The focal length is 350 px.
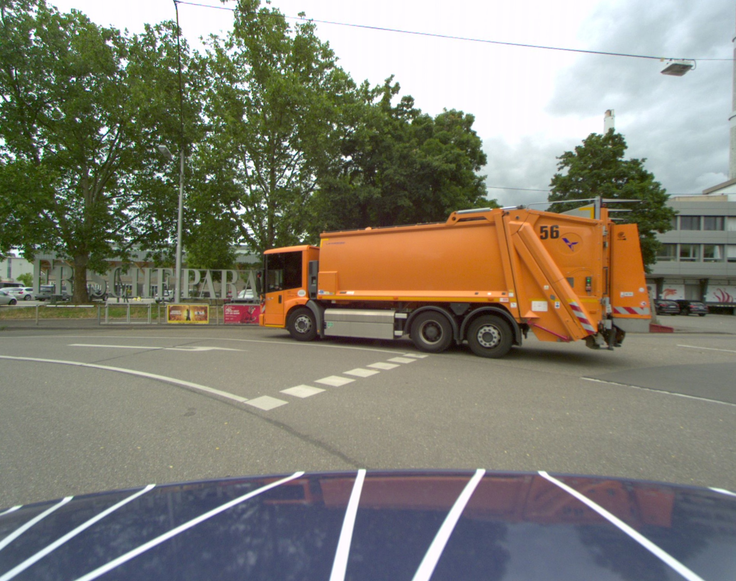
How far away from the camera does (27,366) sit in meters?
7.13

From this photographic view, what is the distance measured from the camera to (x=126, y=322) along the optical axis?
17.2 metres

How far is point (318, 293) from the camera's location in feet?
32.5

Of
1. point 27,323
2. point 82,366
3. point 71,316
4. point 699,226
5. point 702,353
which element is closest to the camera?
point 82,366

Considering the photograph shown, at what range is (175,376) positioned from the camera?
21.2 feet

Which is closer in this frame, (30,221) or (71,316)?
(30,221)

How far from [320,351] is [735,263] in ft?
168

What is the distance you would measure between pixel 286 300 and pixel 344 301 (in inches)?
81.5

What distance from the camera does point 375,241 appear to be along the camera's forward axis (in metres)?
9.32

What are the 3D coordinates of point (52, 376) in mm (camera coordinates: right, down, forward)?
(-5870, 1590, 6397)

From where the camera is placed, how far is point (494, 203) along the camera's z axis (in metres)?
21.9

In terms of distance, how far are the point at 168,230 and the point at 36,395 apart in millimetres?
22905

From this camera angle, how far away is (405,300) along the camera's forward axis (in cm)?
908

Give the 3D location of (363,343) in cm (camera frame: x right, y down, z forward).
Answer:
(-17, 164, 1078)

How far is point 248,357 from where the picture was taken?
8340 millimetres

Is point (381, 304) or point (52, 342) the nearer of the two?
point (381, 304)

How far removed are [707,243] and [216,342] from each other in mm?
51489

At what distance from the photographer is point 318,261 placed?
35.4 feet

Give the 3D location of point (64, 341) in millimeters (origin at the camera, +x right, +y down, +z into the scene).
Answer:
(-9601, 1610, 10900)

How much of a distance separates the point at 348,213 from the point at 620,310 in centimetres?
1322

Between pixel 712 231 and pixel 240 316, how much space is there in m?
50.1

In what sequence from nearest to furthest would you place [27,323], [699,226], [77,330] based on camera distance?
[77,330]
[27,323]
[699,226]

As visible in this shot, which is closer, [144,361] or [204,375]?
[204,375]
